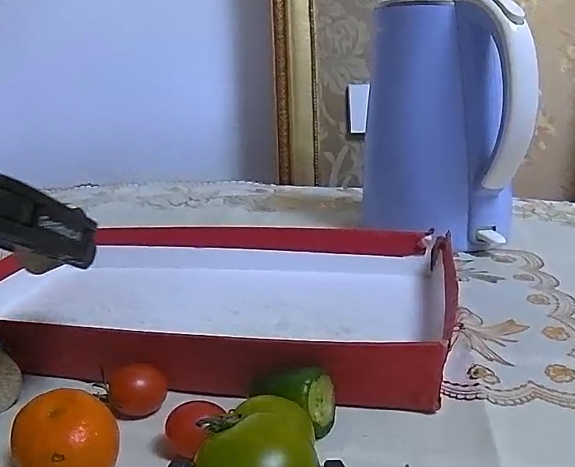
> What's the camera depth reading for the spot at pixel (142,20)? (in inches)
43.7 inches.
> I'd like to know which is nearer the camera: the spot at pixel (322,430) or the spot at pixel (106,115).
The spot at pixel (322,430).
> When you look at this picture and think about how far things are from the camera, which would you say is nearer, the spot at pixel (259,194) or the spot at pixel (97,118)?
The spot at pixel (259,194).
